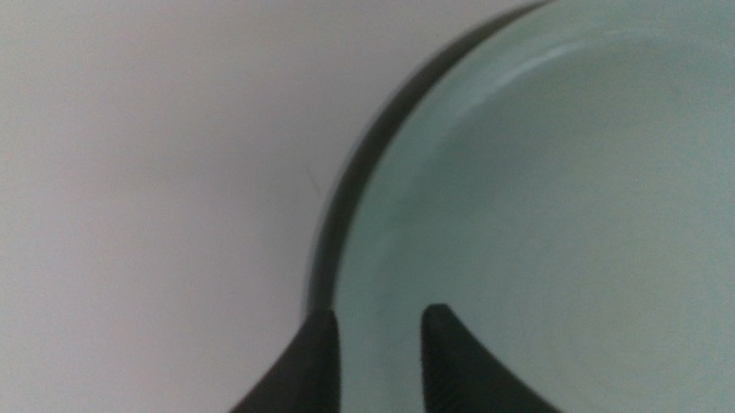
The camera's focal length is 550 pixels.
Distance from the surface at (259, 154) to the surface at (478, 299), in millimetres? Somewhere around 78mm.
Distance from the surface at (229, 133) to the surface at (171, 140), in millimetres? Somewhere around 16mm.
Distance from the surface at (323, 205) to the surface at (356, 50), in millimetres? Somewhere around 50mm.
